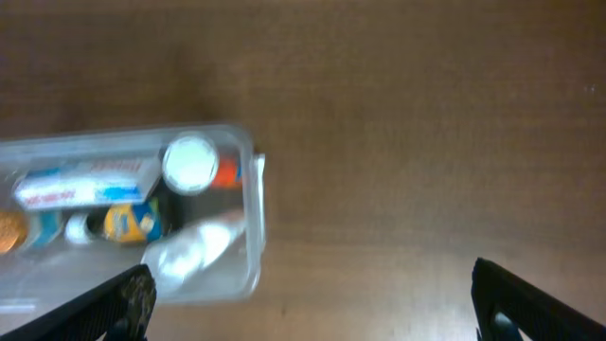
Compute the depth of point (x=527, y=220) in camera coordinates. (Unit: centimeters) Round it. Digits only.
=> 31
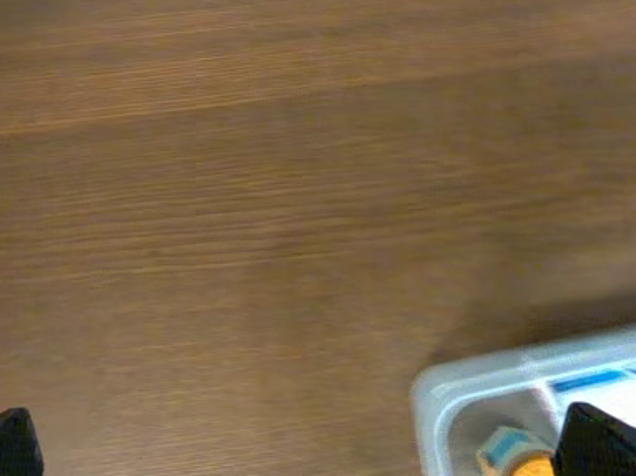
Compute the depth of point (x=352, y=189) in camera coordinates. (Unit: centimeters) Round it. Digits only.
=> 35
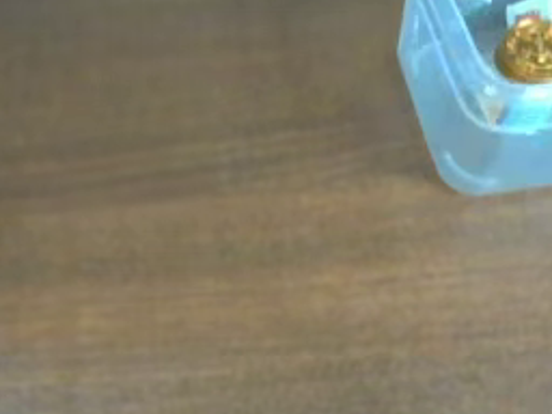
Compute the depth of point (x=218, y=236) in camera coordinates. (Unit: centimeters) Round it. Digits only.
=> 36
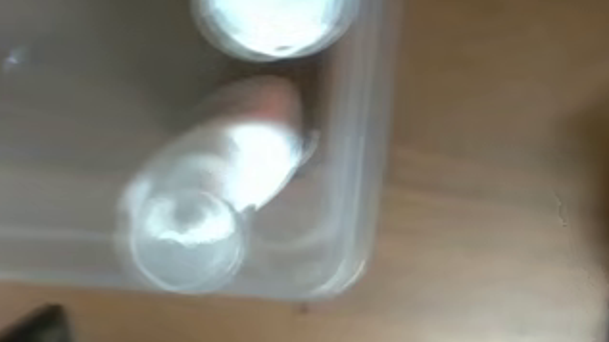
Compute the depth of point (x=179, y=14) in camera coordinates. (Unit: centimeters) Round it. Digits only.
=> 29
